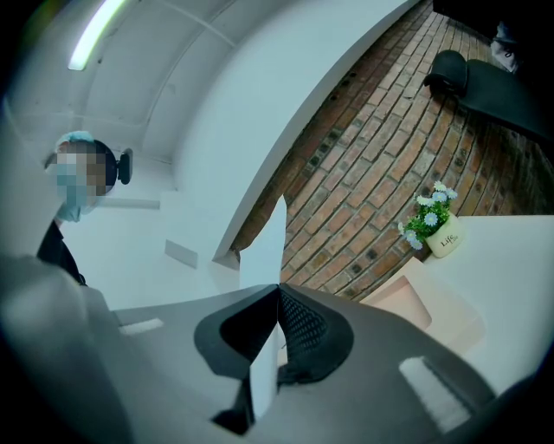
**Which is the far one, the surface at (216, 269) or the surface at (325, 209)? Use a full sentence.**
Between the surface at (216, 269) and the surface at (325, 209), the object deeper in the scene is the surface at (216, 269).

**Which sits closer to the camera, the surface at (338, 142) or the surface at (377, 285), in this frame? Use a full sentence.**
Looking at the surface at (338, 142) and the surface at (377, 285), the camera sits closer to the surface at (377, 285).

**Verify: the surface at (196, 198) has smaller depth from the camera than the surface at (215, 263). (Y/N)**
N

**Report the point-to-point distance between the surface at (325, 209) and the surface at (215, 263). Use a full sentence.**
The vector from the surface at (325, 209) to the surface at (215, 263) has a length of 68.4 centimeters.

